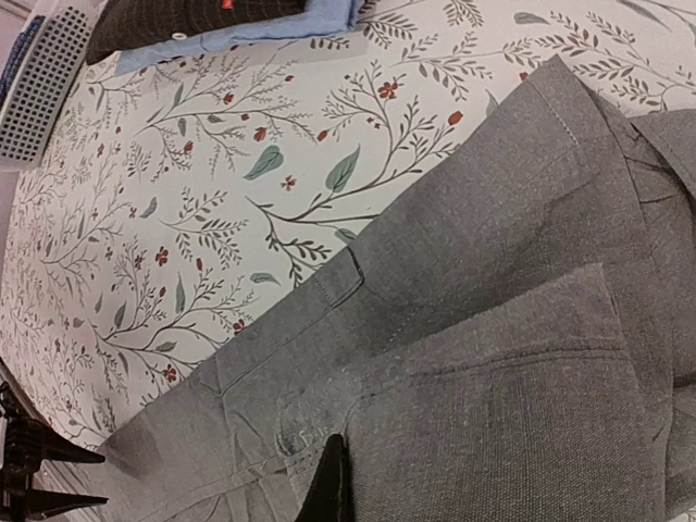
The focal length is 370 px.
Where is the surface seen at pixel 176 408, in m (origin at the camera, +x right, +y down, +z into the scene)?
(-0.134, 0.116, 0.251)

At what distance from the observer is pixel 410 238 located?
0.606ft

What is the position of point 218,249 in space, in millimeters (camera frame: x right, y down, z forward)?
(-94, -7, 254)

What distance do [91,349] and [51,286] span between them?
0.146 m

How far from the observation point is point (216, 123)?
271mm

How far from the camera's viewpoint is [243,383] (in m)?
0.222

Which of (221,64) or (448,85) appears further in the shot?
(221,64)

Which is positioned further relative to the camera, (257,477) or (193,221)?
(193,221)

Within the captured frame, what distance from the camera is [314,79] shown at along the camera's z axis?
23.7 centimetres

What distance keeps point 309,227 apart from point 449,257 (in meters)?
0.092

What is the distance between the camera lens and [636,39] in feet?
0.497

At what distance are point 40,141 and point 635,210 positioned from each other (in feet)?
2.343

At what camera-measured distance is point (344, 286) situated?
0.660ft

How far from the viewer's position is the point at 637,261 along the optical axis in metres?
0.139

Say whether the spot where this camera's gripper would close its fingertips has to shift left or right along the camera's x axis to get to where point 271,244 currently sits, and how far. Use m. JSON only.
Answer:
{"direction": "left", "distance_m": 0.052}

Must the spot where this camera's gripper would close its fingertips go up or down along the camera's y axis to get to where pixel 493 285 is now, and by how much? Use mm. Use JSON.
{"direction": "up", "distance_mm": 41}

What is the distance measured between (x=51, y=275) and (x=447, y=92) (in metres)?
0.503

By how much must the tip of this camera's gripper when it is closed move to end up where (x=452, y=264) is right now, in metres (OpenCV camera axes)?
(0.047, -0.050, 0.077)

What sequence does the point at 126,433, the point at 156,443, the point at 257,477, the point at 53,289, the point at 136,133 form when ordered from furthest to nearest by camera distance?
the point at 53,289 → the point at 136,133 → the point at 126,433 → the point at 156,443 → the point at 257,477

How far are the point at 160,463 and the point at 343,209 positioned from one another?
0.258m

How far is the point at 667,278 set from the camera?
133 mm

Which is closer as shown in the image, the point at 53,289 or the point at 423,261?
the point at 423,261

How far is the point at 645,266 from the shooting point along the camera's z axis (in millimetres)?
137

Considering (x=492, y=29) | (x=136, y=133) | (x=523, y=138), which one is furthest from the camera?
(x=136, y=133)

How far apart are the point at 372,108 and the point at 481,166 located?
8.2 cm

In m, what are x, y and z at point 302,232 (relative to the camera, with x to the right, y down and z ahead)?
(-0.029, -0.016, 0.227)

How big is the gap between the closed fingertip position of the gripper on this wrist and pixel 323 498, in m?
0.032
